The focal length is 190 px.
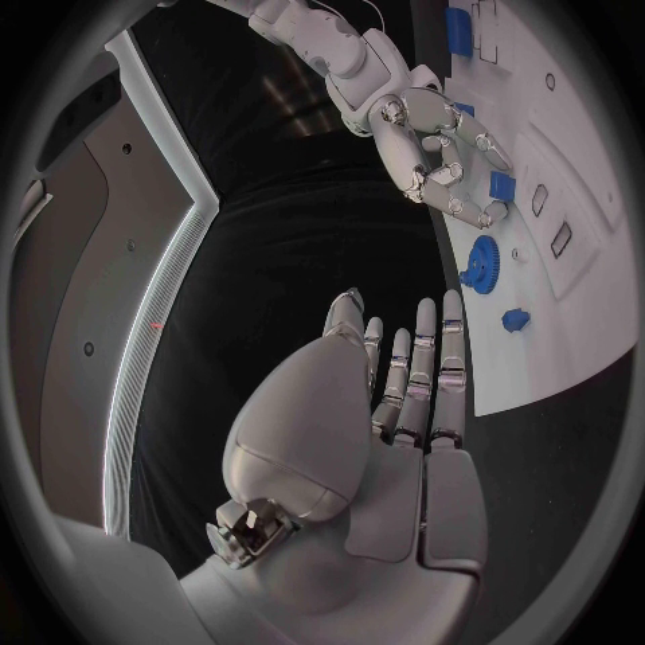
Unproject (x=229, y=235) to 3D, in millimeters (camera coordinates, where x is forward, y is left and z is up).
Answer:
(1128, 685, 487)

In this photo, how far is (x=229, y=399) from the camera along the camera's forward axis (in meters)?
0.693

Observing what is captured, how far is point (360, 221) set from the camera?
82.5 cm

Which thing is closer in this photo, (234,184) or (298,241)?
(298,241)

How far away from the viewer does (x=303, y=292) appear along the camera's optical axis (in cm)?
77.0

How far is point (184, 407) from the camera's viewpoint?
2.428 feet

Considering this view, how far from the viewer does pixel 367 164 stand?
3.305 ft

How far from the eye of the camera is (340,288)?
72.3cm

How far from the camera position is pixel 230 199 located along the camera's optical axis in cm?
136.1

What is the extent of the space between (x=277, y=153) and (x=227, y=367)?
46.46 inches

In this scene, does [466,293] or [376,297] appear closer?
[466,293]

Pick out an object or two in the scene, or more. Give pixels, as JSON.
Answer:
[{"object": "small blue block", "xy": [503, 186]}]

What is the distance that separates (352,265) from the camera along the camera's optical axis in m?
0.744

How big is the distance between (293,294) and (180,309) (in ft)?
2.903

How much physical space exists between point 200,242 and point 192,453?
1250 millimetres

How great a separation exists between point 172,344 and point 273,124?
1341 millimetres

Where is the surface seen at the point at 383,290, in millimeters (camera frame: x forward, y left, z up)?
(663, -216, 94)

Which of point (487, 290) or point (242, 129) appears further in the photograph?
point (242, 129)
